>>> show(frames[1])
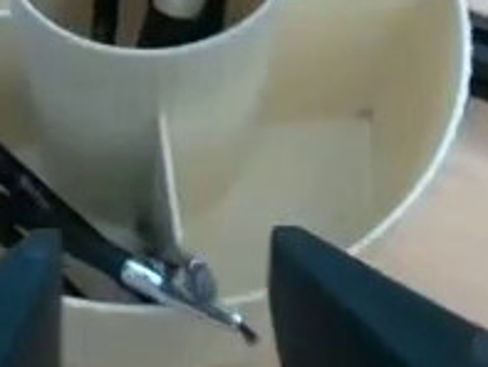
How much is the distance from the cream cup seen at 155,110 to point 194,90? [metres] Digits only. 0.009
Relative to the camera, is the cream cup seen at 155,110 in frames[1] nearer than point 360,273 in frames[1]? Nope
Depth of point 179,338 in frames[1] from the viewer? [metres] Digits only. 0.181
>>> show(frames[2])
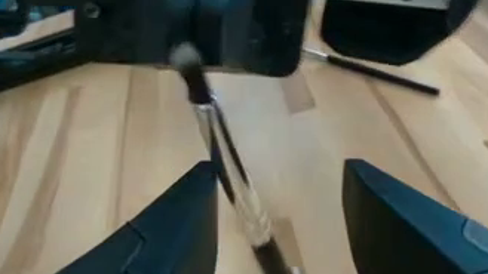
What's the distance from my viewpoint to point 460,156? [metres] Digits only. 0.305
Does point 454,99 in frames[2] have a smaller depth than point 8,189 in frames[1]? Nope
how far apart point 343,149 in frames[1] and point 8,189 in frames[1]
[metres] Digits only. 0.116
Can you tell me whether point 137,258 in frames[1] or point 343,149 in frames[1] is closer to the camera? point 137,258 in frames[1]
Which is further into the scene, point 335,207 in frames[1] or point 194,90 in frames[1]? point 335,207 in frames[1]
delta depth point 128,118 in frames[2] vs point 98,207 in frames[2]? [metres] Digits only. 0.078
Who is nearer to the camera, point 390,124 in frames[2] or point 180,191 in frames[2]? point 180,191 in frames[2]
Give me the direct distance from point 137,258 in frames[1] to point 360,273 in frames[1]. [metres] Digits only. 0.079
